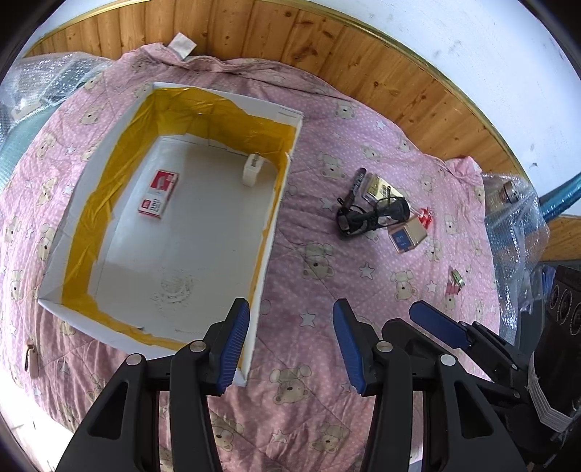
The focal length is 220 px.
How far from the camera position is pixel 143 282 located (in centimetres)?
24.7

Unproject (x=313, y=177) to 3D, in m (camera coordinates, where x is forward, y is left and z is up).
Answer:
(0.374, -0.039, 0.120)

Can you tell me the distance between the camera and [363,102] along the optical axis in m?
0.438

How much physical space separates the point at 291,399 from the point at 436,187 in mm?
574

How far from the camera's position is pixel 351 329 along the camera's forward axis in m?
0.091

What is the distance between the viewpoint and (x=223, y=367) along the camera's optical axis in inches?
2.76

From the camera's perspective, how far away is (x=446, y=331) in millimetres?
133

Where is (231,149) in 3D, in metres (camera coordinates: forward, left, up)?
(0.334, 0.097, 0.158)

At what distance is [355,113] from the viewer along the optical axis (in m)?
0.418

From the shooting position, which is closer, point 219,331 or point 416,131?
point 219,331

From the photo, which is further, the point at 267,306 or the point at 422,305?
the point at 267,306

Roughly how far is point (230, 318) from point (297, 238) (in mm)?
239

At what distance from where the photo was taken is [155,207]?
26.5cm

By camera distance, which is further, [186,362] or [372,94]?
[372,94]

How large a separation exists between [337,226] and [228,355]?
30.3cm

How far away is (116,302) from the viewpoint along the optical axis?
22.5cm

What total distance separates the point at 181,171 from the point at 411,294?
0.445 meters
